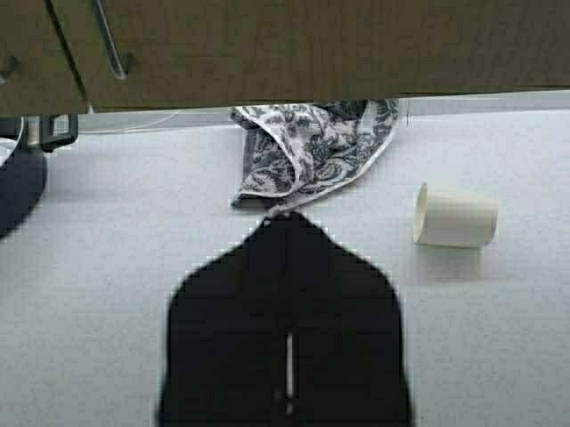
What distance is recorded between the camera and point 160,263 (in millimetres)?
674

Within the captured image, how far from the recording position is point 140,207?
0.73 metres

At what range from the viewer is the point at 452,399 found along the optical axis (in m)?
0.57

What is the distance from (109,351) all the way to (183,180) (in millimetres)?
243

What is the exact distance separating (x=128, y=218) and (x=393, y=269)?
331 millimetres

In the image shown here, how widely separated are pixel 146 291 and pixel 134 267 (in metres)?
0.04

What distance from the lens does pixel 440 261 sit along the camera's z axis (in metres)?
0.67

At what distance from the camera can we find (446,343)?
23.92 inches

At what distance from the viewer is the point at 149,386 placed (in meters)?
0.58

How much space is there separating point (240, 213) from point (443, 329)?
0.919 ft

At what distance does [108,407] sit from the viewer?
0.57 meters

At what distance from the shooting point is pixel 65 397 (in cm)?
57.7

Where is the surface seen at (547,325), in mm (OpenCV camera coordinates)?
(258, 138, 620)

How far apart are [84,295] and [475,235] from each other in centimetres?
44.7

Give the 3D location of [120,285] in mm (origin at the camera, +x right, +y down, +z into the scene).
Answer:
(-215, 100, 658)

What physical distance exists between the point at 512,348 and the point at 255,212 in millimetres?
336

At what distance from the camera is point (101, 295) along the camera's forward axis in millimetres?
649

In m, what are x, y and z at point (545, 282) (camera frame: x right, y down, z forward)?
(0.269, 0.096, 0.652)
